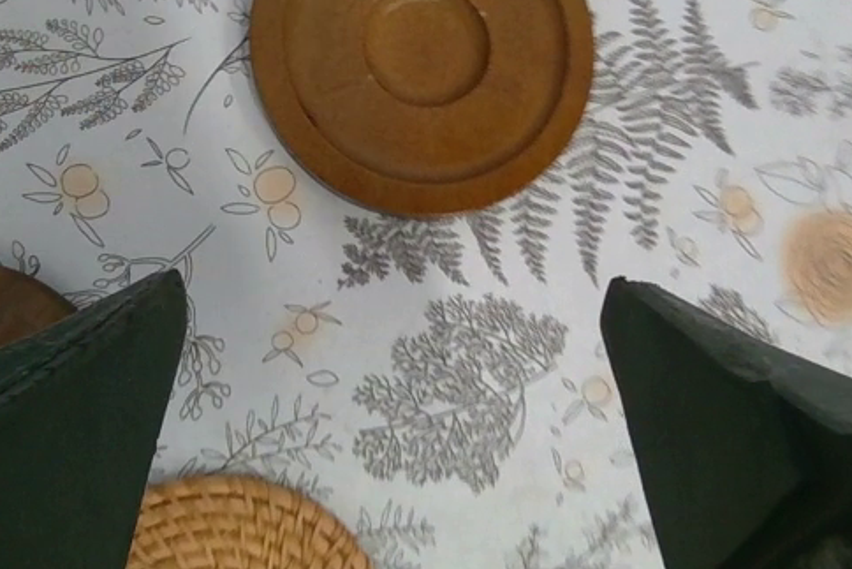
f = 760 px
From the end effector fingertips to the round mid-brown coaster at (x=421, y=14) it is 0.12 metres.
From the end effector fingertips to the woven coaster at (x=245, y=552) it is 0.12 metres.
